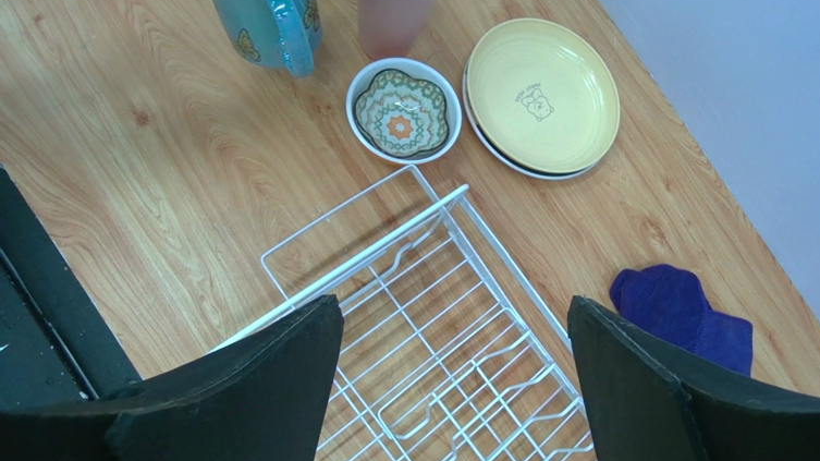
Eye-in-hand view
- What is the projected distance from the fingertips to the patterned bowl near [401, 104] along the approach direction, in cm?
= 37.1
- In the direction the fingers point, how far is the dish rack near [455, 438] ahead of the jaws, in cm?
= 7.2
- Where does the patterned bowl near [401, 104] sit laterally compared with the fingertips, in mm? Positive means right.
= -63
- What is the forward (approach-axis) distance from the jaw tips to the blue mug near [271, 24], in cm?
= 27.5
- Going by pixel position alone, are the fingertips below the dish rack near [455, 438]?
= no
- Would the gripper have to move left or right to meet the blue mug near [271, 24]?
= left
